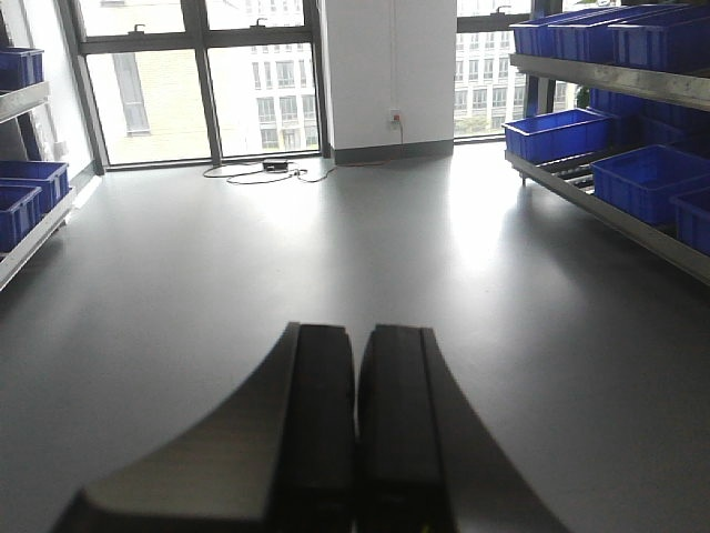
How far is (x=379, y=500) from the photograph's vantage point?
76 mm

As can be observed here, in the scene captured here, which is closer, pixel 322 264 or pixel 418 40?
pixel 322 264

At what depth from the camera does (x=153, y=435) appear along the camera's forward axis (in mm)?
1484

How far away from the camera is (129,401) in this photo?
63.99 inches

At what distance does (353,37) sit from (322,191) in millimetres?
1122

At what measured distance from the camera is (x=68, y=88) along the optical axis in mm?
3679

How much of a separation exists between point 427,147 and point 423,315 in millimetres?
2264

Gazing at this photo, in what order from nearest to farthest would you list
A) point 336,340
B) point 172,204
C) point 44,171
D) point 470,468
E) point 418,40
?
point 470,468 < point 336,340 < point 44,171 < point 172,204 < point 418,40

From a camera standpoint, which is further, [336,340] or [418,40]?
[418,40]

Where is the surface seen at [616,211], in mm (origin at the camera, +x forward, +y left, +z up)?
(2127, -1064, 114)

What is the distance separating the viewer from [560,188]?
8.393 feet

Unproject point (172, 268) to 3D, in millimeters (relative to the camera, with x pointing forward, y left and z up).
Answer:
(2486, 761, -122)

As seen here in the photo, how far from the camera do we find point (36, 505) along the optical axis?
4.233 ft

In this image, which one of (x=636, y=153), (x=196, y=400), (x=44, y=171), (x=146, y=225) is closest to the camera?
(x=196, y=400)

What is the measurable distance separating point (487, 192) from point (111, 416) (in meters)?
2.304

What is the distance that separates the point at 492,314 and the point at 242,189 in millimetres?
2071

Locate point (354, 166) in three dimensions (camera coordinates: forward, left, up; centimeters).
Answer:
(386.9, -9.8, 53.2)

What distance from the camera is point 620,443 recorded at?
1330 mm

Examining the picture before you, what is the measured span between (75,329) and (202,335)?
1.638 ft

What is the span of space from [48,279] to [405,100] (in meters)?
2.525

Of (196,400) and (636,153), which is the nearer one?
(196,400)

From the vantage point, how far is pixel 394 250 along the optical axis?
8.149 ft

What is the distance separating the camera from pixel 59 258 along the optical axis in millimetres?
2685
